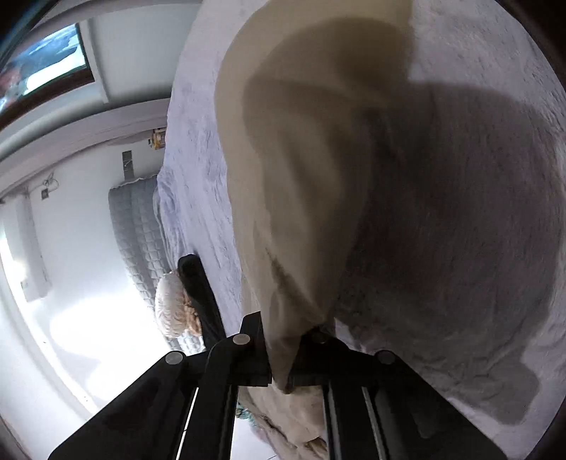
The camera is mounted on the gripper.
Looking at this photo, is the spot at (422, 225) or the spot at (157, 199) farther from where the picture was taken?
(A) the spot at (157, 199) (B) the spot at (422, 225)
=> (A) the spot at (157, 199)
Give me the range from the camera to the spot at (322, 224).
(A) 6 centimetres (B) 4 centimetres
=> (A) 6 centimetres
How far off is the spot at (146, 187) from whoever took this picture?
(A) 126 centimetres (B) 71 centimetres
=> (A) 126 centimetres
